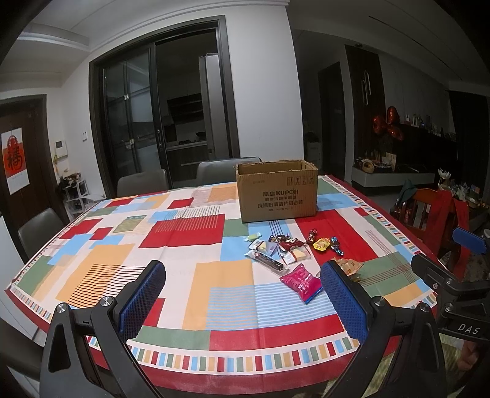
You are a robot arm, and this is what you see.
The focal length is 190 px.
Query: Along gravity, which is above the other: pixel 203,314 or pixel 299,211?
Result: Pixel 299,211.
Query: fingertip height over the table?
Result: 198 millimeters.
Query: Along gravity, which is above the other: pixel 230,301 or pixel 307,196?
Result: Pixel 307,196.
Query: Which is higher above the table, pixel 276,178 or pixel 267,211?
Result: Pixel 276,178.
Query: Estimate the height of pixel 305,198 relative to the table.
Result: 67 millimeters.
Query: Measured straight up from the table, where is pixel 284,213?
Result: 22 millimeters.
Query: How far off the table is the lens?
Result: 284 millimeters.
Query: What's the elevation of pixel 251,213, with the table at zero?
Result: 32 millimeters.
